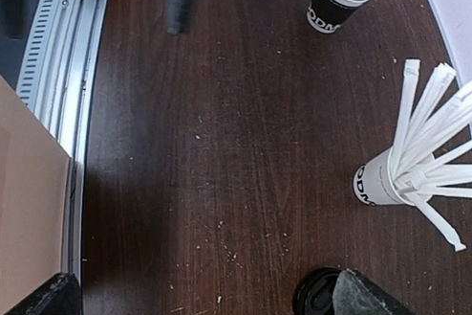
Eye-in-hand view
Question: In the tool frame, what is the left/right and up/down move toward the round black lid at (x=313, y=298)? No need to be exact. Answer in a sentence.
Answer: To point right at the round black lid at (x=313, y=298), I need to shift 6 inches right and 11 inches down.

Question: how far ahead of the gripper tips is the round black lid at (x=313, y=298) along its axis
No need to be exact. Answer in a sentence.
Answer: The remaining forward travel before the fingers are even with the round black lid at (x=313, y=298) is 7 inches.

